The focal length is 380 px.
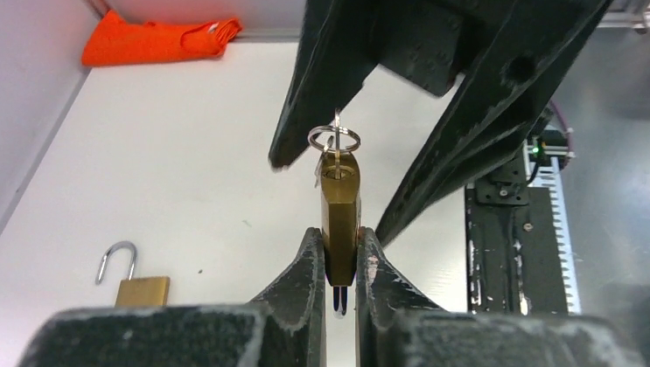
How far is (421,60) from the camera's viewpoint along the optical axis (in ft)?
0.560

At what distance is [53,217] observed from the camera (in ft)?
2.024

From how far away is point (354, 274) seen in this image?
9.6cm

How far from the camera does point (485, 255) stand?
0.478 meters

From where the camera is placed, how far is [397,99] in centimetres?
62.2

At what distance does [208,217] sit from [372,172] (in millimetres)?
252

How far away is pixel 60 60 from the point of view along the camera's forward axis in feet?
2.431

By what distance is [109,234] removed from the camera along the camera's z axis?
585mm

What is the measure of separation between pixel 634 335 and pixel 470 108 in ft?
1.533

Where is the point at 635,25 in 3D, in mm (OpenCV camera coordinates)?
(534, -272, 614)

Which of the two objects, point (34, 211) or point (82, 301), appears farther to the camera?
point (34, 211)

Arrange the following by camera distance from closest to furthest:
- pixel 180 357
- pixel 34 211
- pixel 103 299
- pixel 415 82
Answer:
1. pixel 180 357
2. pixel 415 82
3. pixel 103 299
4. pixel 34 211

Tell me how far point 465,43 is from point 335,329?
0.407 feet

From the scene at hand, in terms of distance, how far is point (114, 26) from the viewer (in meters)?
0.807

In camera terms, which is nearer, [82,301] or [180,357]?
[180,357]

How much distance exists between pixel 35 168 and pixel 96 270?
0.825ft

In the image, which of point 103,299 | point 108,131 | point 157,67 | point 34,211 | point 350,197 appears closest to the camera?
point 350,197

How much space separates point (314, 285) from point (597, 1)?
0.102 metres

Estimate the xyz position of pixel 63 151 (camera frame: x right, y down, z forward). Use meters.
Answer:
(-0.451, -0.055, 0.680)

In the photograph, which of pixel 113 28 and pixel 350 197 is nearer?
pixel 350 197

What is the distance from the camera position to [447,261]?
0.484m

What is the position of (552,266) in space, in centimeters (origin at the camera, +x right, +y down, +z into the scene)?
(28.7, 10.4, 45.6)

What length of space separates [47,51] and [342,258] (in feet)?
2.716
